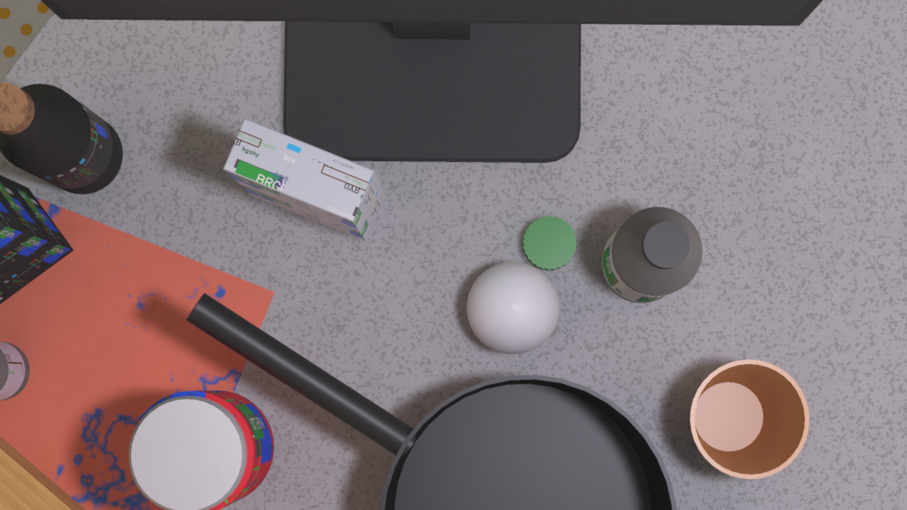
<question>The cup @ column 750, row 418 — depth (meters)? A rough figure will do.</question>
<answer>The camera is separated from the cup @ column 750, row 418 by 1.3 m.</answer>
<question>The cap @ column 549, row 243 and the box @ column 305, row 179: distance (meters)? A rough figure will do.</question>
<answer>The cap @ column 549, row 243 and the box @ column 305, row 179 are 0.2 m apart.</answer>
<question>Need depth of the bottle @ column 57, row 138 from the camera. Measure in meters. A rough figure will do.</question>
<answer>The camera sees the bottle @ column 57, row 138 at a depth of 1.2 m.</answer>
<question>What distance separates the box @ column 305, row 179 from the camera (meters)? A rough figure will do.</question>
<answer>The camera sees the box @ column 305, row 179 at a depth of 1.2 m.</answer>
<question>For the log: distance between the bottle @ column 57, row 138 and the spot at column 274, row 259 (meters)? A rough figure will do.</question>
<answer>The vector from the bottle @ column 57, row 138 to the spot at column 274, row 259 has a length of 0.2 m.</answer>
